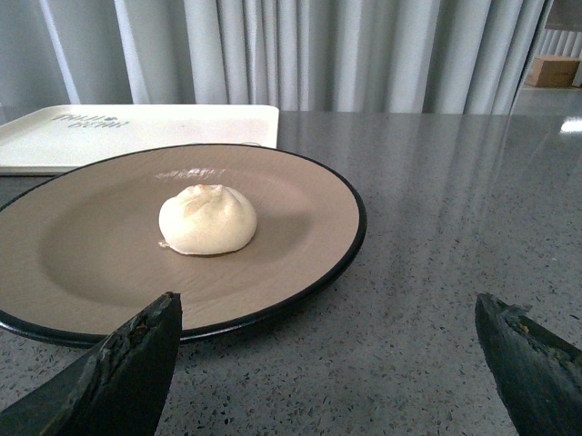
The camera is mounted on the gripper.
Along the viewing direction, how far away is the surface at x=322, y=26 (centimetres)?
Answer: 58.3 cm
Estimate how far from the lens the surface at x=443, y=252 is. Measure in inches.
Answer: 10.7 in
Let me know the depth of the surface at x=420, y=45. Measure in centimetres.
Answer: 59.0 cm
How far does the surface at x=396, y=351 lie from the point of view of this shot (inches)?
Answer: 7.5 in
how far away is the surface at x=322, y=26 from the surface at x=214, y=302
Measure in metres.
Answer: 0.556 m
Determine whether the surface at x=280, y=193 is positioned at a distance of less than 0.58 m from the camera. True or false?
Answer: true
